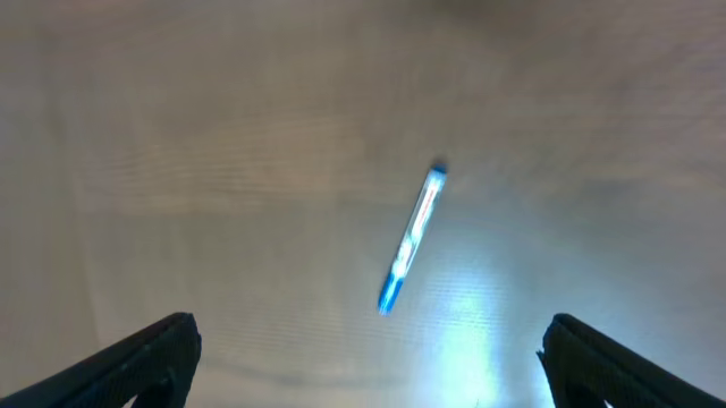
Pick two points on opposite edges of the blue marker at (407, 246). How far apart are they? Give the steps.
Physical size ≈ 15.4 cm
Edges: (380, 313), (442, 165)
Size in pixels = √((442 - 380)² + (313 - 165)²) = 160 px
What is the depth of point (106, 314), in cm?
49.4
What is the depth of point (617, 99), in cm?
27.2
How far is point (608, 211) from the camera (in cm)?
28.4
